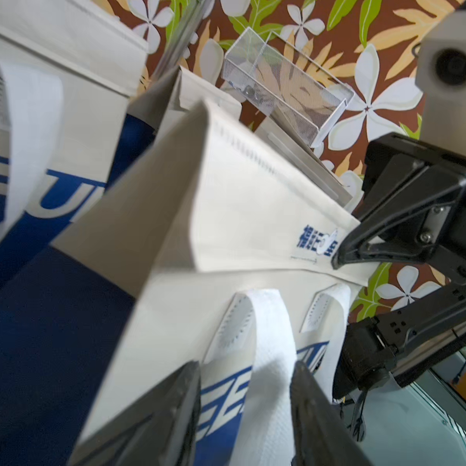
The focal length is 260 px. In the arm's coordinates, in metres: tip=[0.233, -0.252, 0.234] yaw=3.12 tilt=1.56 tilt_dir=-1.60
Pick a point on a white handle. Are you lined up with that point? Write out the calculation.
White handle: pixel (272, 362)
Spot straight below the gripper: (248, 376)
Gap right in the image ≈ 0.005 m
Gap up in the image ≈ 0.002 m
Image right, in the arm's axes = (cos(yaw), sin(yaw)) = (cos(3.12), sin(3.12)) = (-1.000, 0.022)
Image up, in the arm's axes = (-sin(yaw), cos(yaw)) = (-0.022, -1.000)
Move = gap right × image right + gap up × image up = 0.005 × (-1.000, 0.022) + 0.002 × (-0.022, -1.000) = (-0.005, -0.002) m
Target = tip + move = (0.233, -0.252) + (-0.005, -0.002) = (0.228, -0.254) m
Distance to move = √((-0.005)² + (-0.002)²) = 0.005 m
Lined up (within 0.02 m)? 0.005 < 0.02, so yes
